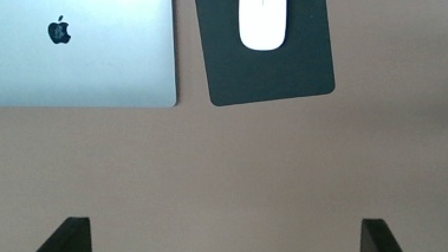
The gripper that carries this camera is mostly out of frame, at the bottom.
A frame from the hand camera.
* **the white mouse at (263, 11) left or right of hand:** right
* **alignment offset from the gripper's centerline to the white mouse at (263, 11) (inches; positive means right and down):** (0.8, -3.8)
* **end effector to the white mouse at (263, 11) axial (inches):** 16.3
